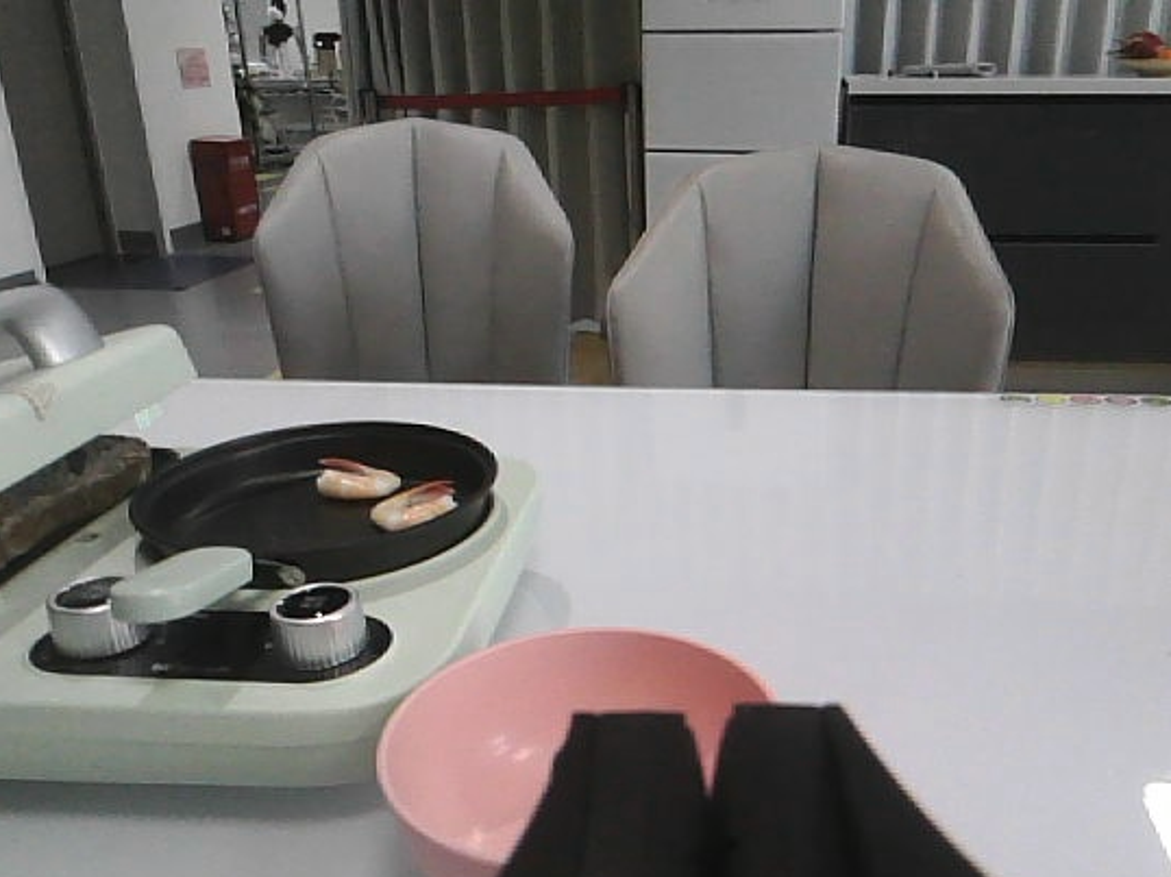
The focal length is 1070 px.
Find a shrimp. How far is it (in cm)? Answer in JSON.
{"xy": [349, 479], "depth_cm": 55.1}
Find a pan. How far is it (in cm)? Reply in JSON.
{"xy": [247, 495], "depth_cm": 55.0}
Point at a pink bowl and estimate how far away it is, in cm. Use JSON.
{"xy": [469, 745], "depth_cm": 37.5}
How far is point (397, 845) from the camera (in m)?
0.39
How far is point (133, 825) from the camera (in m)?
0.40
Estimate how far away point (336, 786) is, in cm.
42.3
